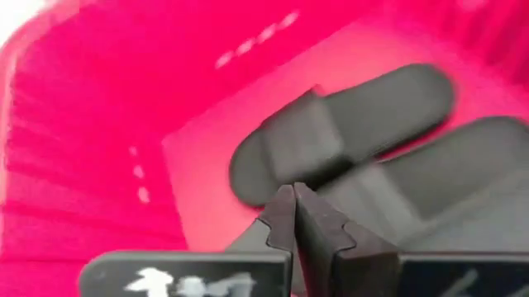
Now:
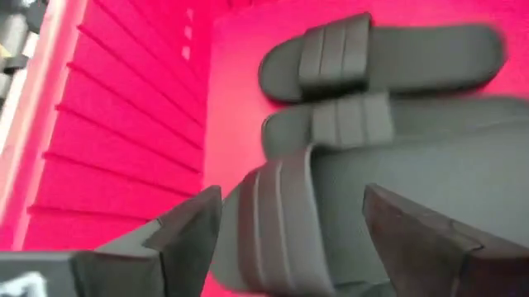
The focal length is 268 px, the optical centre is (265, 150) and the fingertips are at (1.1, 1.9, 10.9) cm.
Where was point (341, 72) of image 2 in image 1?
[318, 157]
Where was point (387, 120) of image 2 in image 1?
[394, 192]
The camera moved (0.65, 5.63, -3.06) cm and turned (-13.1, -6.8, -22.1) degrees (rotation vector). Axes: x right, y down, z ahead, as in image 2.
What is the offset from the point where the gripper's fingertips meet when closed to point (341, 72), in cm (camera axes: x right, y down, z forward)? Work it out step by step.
In image 1: (318, 157)
Lens distortion: small
Corrected for the turn = (318, 157) rotated by (13.1, 6.8, 22.1) degrees = (357, 123)
Disparity in y = 123 - 72 = 51 px
Pixels from centre = 123 - 150 = -27 px
Depth = (focal length * move down - pixels from centre * move ahead) / disparity = (268 * 5.63 - (-27) * (-3.06)) / 51 = (1508.84 - 82.62) / 51 = 1426.22 / 51 = 28.0 cm
Right of the camera = (x - centre x) * depth / focal length = (341 - 265) * 28.0 / 268 = 7.9 cm
Down from the camera = (y - centre y) * depth / focal length = (72 - 150) * 28.0 / 268 = -8.1 cm
From the fingertips = (right, down, depth) - fingertips = (7.9, -8.1, 28.0) - (1.1, 1.9, 10.9) = (6.8, -10.0, 17.1) cm
Between the fingers? no
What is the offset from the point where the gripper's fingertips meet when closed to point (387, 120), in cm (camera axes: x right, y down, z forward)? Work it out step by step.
In image 1: (394, 192)
Lens distortion: small
Corrected for the turn = (394, 192) rotated by (13.1, 6.8, 22.1) degrees = (415, 186)
Disparity in y = 186 - 120 = 66 px
Pixels from centre = 186 - 150 = 36 px
Depth = (focal length * move down - pixels from centre * move ahead) / disparity = (268 * 5.63 - 36 * (-3.06)) / 66 = (1508.84 - (-110.16)) / 66 = 1619 / 66 = 24.5 cm
Right of the camera = (x - centre x) * depth / focal length = (387 - 265) * 24.5 / 268 = 11.2 cm
Down from the camera = (y - centre y) * depth / focal length = (120 - 150) * 24.5 / 268 = -2.7 cm
From the fingertips = (right, down, depth) - fingertips = (11.2, -2.7, 24.5) - (1.1, 1.9, 10.9) = (10.1, -4.6, 13.6) cm
Between the fingers? no
